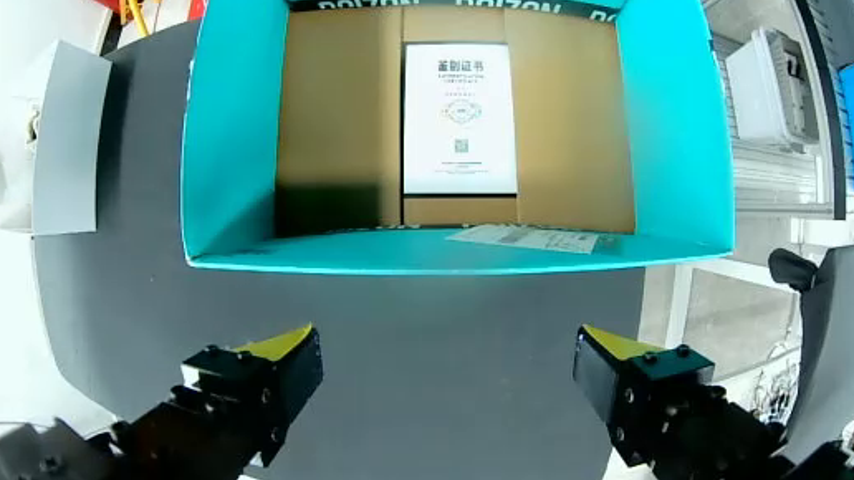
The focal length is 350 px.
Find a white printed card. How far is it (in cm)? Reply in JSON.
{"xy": [459, 116], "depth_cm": 34.8}
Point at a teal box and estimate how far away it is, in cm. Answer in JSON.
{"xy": [232, 65], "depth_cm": 24.0}
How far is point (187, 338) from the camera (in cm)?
34.6
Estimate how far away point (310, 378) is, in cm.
10.2
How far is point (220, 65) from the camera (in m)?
0.223
